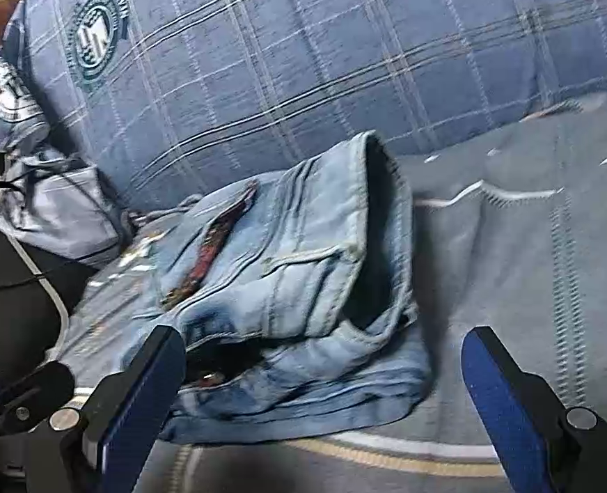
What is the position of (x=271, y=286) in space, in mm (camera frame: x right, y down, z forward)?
(-15, 19, 205)

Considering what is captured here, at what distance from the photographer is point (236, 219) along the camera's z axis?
311 millimetres

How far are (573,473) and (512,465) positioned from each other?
0.019 meters

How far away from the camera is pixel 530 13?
34.6 cm

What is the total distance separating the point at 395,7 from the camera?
39.3 centimetres

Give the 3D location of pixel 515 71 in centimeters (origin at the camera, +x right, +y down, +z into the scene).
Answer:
(22.1, -18.0, 38.2)

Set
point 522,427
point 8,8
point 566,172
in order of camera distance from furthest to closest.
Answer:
1. point 8,8
2. point 566,172
3. point 522,427

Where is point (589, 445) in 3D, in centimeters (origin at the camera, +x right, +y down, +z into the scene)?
(5.3, 3.9, 6.1)

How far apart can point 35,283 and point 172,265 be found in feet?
1.023

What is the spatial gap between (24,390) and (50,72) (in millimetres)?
629

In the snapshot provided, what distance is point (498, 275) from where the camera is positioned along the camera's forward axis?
0.832 ft

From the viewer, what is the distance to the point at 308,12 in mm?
424

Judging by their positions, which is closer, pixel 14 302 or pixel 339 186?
pixel 339 186

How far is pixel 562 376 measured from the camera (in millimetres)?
189

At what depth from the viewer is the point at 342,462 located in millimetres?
214

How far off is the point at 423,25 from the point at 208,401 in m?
0.397

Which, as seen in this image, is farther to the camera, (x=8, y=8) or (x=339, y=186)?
(x=8, y=8)

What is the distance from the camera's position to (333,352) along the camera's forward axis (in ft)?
0.670

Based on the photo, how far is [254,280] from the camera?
0.231 meters

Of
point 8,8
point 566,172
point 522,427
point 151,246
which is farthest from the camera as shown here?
point 8,8

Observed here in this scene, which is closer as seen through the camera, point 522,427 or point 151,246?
point 522,427

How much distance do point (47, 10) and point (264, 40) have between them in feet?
1.357

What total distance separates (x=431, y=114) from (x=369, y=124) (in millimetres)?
71
